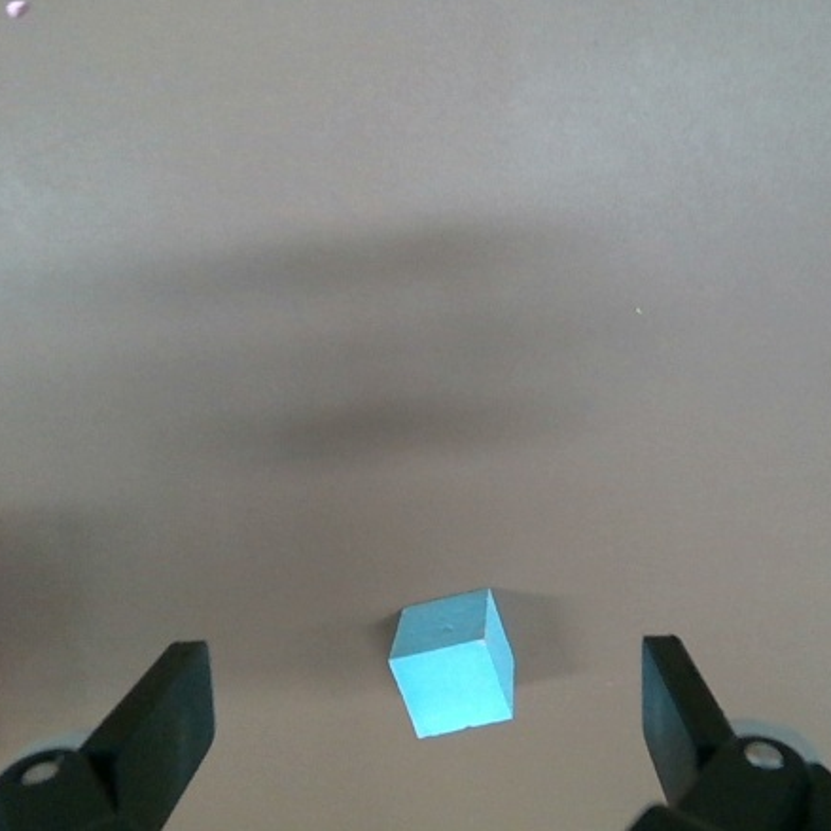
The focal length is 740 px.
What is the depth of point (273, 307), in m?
0.447
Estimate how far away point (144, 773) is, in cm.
11.8
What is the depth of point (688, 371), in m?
0.440
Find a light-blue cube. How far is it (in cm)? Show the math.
Position in the image: (453, 663)
Endpoints: (438, 601), (466, 728)
Span in the image = √((466 − 438)² + (728 − 601)²) = 130 px
Actual span ≈ 7.8 cm
Depth = focal length × actual span / span in the image = 740 × 7.8 / 130 = 44.4 cm
